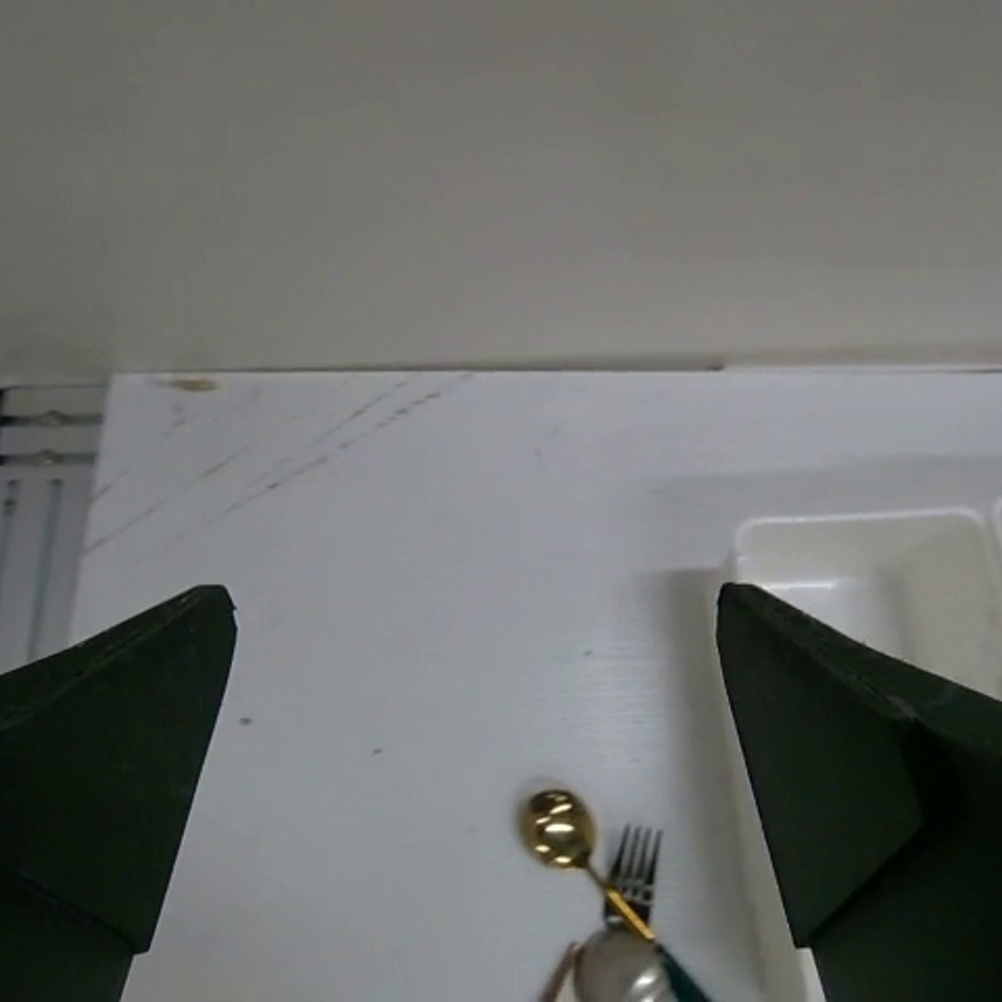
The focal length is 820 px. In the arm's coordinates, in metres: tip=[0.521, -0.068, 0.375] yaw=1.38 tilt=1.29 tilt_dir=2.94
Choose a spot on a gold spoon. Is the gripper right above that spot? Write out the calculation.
Gold spoon: pixel (558, 829)
Spot straight below the gripper: (473, 776)
Error right in the picture ≈ 0.048 m
Error up in the picture ≈ -0.029 m
Picture right, in the arm's axes = (cos(yaw), sin(yaw)) = (cos(1.38), sin(1.38)) = (0.190, 0.982)
Picture up, in the arm's axes = (-sin(yaw), cos(yaw)) = (-0.982, 0.190)
Move = error right * picture right + error up * picture up = 0.048 * (0.190, 0.982) + (-0.029) * (-0.982, 0.190) = (0.038, 0.042) m
Goal = tip + move = (0.521, -0.068) + (0.038, 0.042) = (0.559, -0.026) m
Length of the move = sqrt(0.038^2 + 0.042^2) = 0.057 m
Lined up (within 0.02 m)? 0.057 >= 0.02, so no
